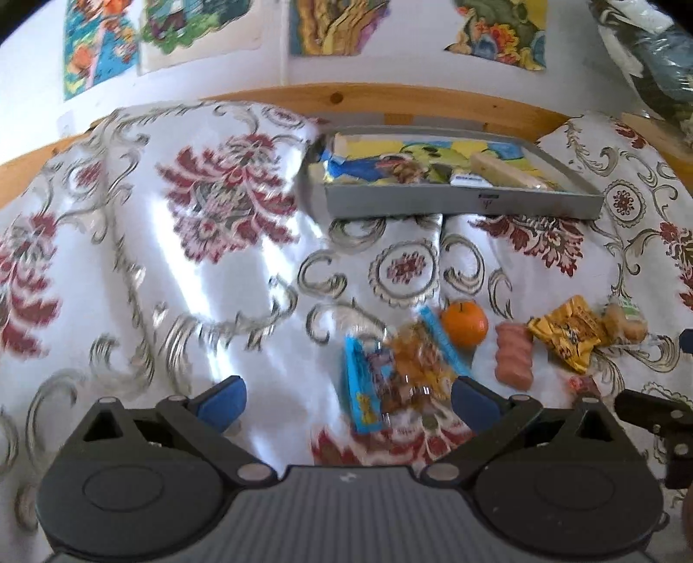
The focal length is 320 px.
- What distance separates point (168, 147) from the camera? (in millimetres) No need to be exact.
- 290 mm.
- Camera-to-point (212, 465) range? (in millimetres) No need to be exact.
- 61 mm.
- what is distance of point (503, 197) to the camera
(in millimetres) No need to be exact.
- 302 mm.
- Depth reading at point (202, 384)? (in millimetres) No need to be exact.
- 157 mm.
- Point (360, 363) further away than point (242, 496)? (Y/N)
- Y.
- How far is point (92, 336) from where the picture was taken? (in millimetres) No need to be exact.
- 181 mm.
- Please determine how far apart point (92, 336) and point (503, 197) are. (in millimetres) No need to be exact.
- 400 mm.
